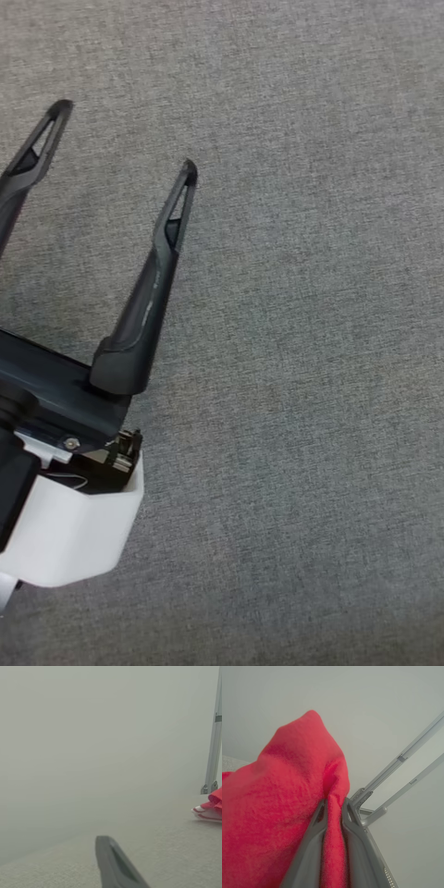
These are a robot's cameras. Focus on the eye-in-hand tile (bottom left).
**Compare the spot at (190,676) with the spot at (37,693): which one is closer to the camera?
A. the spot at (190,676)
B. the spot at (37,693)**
B

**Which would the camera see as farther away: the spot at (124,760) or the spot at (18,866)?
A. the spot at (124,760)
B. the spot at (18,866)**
A

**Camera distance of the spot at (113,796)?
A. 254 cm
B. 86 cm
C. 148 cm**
B

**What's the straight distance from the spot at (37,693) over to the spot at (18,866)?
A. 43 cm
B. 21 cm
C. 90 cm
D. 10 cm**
A

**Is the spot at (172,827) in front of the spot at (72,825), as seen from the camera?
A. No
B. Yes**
B

